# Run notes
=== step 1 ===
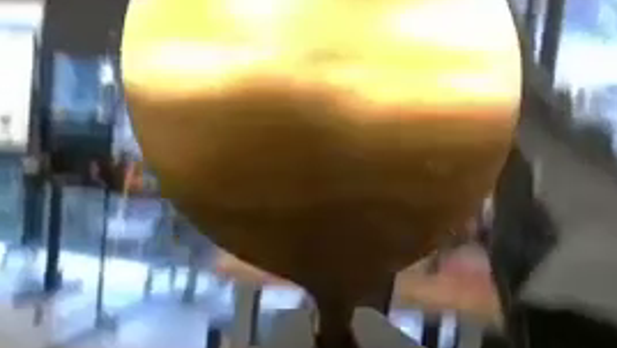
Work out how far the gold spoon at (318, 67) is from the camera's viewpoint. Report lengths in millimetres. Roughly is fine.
84
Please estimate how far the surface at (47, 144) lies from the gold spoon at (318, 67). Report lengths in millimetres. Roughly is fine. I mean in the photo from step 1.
4786
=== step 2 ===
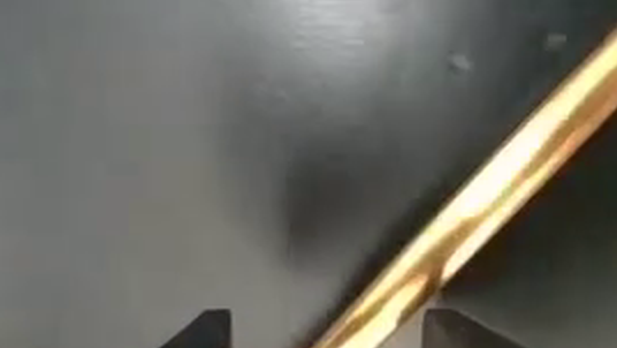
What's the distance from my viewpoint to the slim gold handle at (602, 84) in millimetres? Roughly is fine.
99
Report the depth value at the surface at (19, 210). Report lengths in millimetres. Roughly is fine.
130
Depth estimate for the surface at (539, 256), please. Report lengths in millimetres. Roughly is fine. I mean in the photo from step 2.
108
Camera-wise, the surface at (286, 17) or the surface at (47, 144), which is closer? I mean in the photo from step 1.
surface at (286, 17)
